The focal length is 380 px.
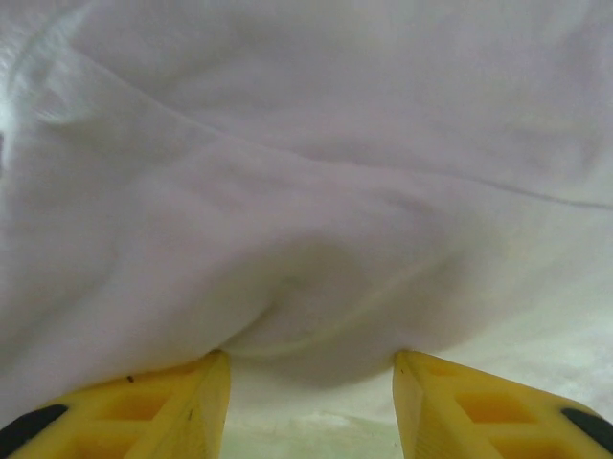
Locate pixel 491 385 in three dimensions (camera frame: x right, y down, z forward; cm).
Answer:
(3.5, 3.0, 7.1)

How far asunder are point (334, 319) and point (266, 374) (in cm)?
2.6

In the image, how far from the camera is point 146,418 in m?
0.072

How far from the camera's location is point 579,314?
0.131m

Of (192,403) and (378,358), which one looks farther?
(378,358)

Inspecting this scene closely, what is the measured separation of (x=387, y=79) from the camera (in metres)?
0.104

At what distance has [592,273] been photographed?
12.9cm

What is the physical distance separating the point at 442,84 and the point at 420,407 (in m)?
0.085

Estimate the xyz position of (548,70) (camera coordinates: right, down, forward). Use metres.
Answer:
(0.073, -0.048, 0.112)

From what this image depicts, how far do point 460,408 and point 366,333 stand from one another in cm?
4.4

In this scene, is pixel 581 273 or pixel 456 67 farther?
pixel 581 273

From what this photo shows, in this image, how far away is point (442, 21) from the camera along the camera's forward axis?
0.103 meters

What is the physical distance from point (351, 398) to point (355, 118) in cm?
8.6

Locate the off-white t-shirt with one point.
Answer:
[306, 191]

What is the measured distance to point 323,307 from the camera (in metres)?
0.099

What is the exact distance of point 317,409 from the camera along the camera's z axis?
0.121m

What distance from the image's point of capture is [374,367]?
0.366 feet

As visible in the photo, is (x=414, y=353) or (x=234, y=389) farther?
(x=234, y=389)
